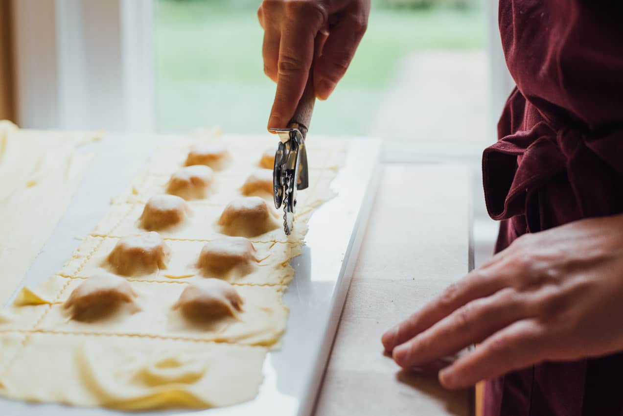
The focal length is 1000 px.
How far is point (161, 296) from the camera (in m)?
0.64
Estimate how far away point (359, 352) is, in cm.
60.4
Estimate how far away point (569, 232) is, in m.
0.57
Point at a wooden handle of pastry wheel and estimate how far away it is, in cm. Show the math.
Position in the image: (305, 107)
Edge pixels: (303, 136), (311, 71)
Apparent size = √((311 - 303)² + (136 - 71)²) = 65 px
Real size ≈ 4.7 cm
Depth = focal length × real size / apparent size = 1000 × 4.7 / 65 = 72.3 cm
